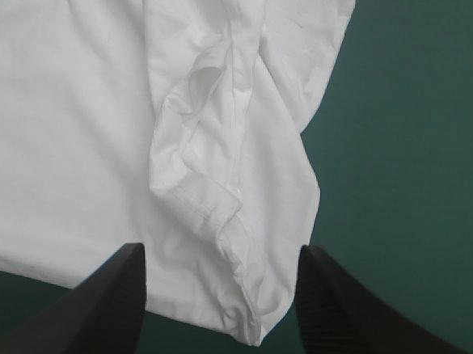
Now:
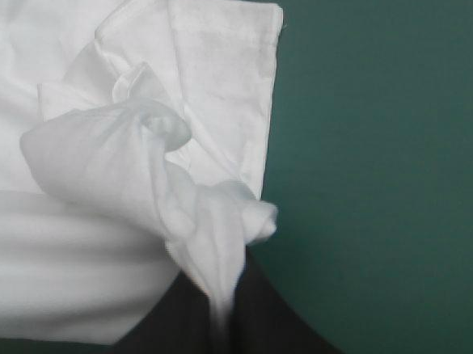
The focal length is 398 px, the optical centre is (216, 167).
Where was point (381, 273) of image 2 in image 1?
[401, 198]
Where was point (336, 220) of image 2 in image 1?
[375, 147]
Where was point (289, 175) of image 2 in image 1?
[344, 102]
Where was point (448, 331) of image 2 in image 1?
[445, 255]
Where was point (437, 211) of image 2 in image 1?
[462, 157]
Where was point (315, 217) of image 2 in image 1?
[358, 142]
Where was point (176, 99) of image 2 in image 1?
[262, 14]
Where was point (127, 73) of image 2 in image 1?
out of view
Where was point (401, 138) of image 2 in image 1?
[448, 90]
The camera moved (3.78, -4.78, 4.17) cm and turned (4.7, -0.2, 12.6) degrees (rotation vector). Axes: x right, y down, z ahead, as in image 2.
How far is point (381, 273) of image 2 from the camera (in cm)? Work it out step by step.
Match in image 1: (401, 198)
Lens distortion: small
Corrected for the turn = (401, 198) rotated by (-4.7, 0.2, -12.6) degrees = (410, 189)
Parallax in y = 189 − 273 = -84 px
Pixels from centre = 189 − 167 = 22 px
Depth = (focal length × move down − pixels from centre × move ahead) ÷ parallax = (398 × (-4.78) − 22 × 4.17) ÷ (-84) = (-1902.44 − 91.74) ÷ (-84) = -1994.18 ÷ (-84) = 23.7 cm
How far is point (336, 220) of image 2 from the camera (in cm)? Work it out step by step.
Match in image 1: (375, 147)
Lens distortion: small
Corrected for the turn = (375, 147) rotated by (-4.7, 0.2, -12.6) degrees = (371, 145)
Parallax in y = 145 − 220 = -75 px
Pixels from centre = 145 − 167 = -22 px
Depth = (focal length × move down − pixels from centre × move ahead) ÷ parallax = (398 × (-4.78) − (-22) × 4.17) ÷ (-75) = (-1902.44 − (-91.74)) ÷ (-75) = -1810.7 ÷ (-75) = 24.1 cm
